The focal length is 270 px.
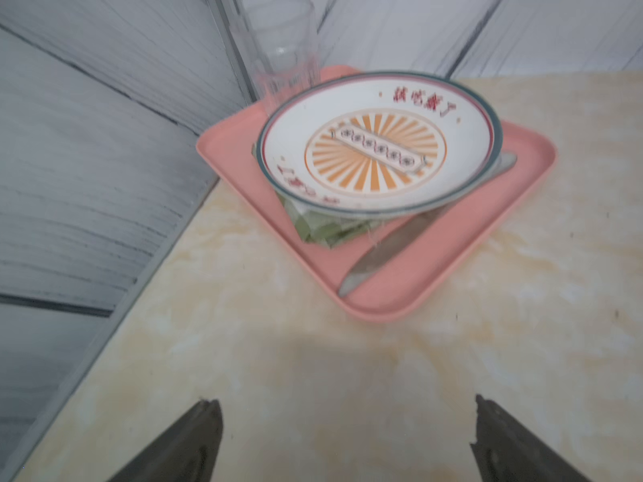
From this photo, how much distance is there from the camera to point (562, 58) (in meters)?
0.31

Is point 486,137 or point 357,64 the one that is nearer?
point 486,137

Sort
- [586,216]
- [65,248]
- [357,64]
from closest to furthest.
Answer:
[586,216]
[65,248]
[357,64]

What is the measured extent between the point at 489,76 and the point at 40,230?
477 millimetres

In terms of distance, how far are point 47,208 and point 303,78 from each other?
0.25m

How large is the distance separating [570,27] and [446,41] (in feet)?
0.41

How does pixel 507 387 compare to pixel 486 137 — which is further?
pixel 486 137

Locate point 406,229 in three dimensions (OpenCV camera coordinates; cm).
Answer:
(6.2, -0.7, 19.3)

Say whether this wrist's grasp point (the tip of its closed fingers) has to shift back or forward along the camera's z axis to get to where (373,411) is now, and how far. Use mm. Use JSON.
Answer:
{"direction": "forward", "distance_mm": 42}

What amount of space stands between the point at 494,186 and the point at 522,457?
0.19 meters

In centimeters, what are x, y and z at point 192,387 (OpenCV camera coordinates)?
(-7.6, 8.1, 16.0)

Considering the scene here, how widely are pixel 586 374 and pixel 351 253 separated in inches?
5.54

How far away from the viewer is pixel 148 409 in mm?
157

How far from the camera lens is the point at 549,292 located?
15.4 centimetres

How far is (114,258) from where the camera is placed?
0.26 meters

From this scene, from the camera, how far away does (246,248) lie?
8.57 inches

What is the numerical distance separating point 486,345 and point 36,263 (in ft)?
1.04

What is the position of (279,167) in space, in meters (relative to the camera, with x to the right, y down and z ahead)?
(-0.032, -0.054, 0.218)

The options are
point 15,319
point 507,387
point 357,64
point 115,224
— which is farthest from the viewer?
point 357,64

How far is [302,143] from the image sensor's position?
0.816 feet

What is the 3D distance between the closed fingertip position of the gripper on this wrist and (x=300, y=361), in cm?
6.7

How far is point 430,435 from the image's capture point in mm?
124

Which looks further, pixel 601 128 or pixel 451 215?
pixel 601 128

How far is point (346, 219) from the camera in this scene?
18.6 cm

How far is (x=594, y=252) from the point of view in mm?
164

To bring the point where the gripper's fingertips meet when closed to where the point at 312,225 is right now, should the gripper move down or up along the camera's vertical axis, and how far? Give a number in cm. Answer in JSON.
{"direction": "up", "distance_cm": 6.3}

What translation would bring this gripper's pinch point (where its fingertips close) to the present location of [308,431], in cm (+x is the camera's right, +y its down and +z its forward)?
(-1.2, 3.7, 4.2)
